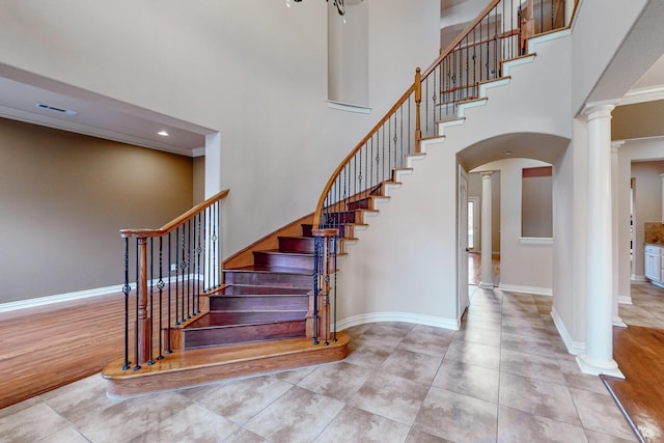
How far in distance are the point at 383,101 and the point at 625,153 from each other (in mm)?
3794

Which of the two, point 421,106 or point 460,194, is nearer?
point 460,194

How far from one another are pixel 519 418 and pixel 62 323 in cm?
466

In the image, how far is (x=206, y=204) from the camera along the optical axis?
2945 millimetres

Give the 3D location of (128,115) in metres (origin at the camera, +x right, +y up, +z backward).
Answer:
(-2.88, 1.50, -3.99)

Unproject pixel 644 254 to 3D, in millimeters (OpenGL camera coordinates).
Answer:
(6159, -654, -5555)

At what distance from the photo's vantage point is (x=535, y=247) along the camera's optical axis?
4.89m

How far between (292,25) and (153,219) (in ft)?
13.7

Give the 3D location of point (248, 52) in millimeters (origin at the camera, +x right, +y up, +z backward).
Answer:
(-1060, 2146, -3580)

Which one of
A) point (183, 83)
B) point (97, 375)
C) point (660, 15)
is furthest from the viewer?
point (183, 83)

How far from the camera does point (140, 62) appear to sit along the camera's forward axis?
262cm

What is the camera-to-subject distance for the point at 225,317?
2.76m

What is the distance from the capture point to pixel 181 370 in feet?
6.94

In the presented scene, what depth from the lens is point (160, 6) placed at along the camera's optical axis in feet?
9.06

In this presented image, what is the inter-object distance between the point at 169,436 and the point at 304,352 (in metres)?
1.06

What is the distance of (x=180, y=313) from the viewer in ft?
11.0

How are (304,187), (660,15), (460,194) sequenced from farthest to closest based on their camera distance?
1. (304,187)
2. (460,194)
3. (660,15)

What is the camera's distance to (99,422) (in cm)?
176

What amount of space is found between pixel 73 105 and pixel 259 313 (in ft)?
12.1

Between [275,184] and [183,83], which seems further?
[275,184]

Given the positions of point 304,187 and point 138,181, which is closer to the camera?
point 304,187

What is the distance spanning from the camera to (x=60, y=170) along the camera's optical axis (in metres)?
4.30

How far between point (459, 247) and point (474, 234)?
25.8 feet
